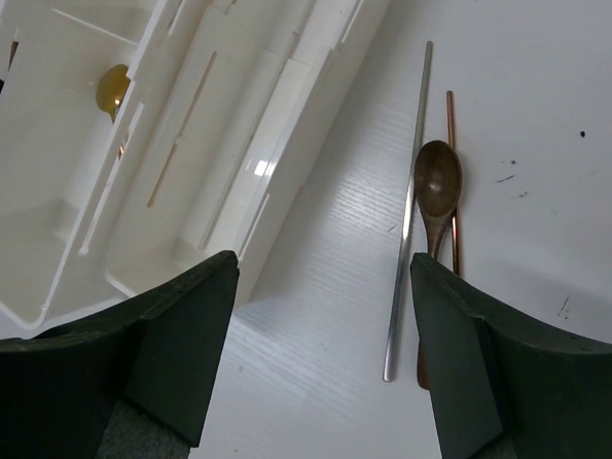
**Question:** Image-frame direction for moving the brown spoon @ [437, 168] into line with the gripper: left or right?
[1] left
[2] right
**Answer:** [1] left

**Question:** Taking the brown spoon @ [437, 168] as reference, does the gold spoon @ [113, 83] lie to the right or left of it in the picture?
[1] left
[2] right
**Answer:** [1] left

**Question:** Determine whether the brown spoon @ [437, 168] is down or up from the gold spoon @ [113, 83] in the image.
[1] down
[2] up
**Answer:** [1] down

